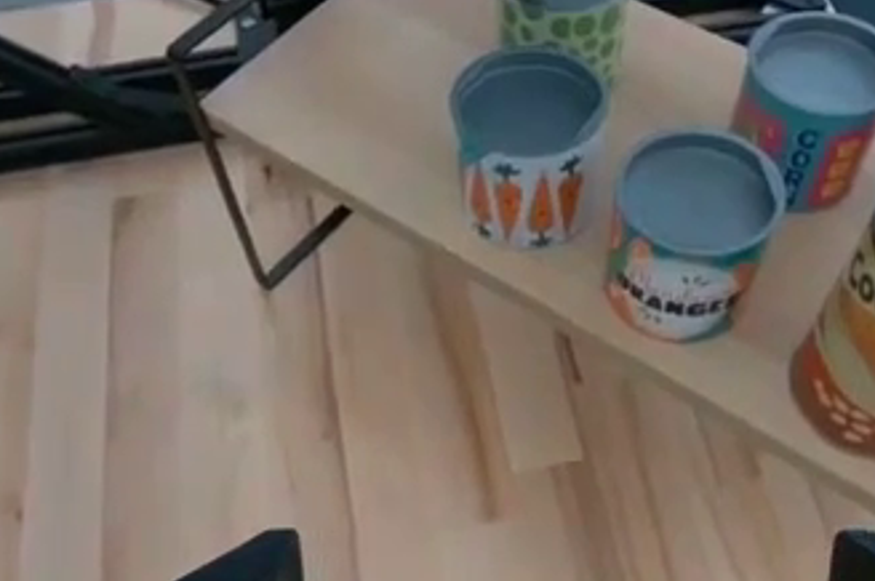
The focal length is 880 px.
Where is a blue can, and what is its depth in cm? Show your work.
Pixel: (820, 105)
Endpoints: (744, 74), (870, 138)
Size in the image = √((870 − 744)² + (138 − 74)²) = 141 px
True size ≈ 6.0 cm
Distance from the camera = focal length × true size / size in the image = 880 × 6.0 / 141 = 37.4 cm
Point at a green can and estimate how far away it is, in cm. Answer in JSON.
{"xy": [569, 3], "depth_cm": 38.9}
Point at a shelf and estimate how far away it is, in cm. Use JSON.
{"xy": [372, 113], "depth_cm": 43.4}
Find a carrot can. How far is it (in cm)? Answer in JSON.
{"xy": [532, 147], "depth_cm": 35.1}
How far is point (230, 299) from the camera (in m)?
0.56
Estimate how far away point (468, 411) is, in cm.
51.9
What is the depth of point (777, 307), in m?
0.38
